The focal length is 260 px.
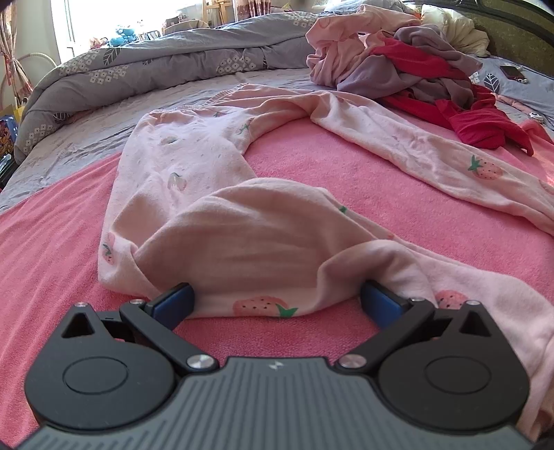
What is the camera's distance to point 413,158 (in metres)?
0.236

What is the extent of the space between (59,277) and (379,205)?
272 millimetres

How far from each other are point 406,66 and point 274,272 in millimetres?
459

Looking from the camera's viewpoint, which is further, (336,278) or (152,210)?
(152,210)

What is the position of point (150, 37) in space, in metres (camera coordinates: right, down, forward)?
(-1.335, -1.939, 1.921)

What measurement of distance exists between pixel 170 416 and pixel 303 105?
1.244 ft

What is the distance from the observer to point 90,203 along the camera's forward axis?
234 mm

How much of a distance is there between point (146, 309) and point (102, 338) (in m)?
0.030

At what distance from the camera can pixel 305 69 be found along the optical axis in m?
0.782

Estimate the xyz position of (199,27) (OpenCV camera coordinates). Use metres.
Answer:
(-0.507, -1.259, 1.249)

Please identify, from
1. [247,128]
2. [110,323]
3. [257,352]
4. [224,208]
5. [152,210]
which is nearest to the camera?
[110,323]

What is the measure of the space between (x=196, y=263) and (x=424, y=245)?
14.7 cm

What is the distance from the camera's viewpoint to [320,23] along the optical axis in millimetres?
419

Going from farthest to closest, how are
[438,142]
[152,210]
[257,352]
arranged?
[438,142]
[152,210]
[257,352]

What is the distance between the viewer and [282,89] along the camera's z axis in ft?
1.460

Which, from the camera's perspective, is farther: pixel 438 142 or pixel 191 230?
pixel 438 142

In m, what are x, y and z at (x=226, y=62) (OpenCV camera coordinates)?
(-0.175, -0.542, 0.737)

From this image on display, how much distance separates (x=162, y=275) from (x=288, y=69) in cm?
86.0

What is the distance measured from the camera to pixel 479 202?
0.179 m

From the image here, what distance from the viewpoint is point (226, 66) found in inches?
29.27

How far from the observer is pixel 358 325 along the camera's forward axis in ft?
0.396

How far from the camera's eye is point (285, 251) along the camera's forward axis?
13.6 cm

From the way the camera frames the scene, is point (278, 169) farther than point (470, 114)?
No
